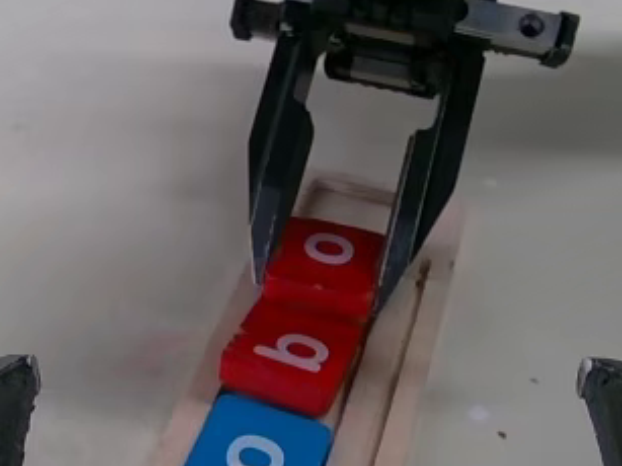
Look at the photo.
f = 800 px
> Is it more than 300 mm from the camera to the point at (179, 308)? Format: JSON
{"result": false}
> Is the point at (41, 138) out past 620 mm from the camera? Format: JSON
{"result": false}
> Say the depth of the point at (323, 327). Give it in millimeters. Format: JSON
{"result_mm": 217}
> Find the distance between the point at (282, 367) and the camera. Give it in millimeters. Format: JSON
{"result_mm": 205}
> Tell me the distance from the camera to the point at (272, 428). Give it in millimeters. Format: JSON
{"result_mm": 197}
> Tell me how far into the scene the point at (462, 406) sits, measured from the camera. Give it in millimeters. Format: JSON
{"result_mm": 213}
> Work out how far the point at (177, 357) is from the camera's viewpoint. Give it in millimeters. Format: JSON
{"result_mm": 222}
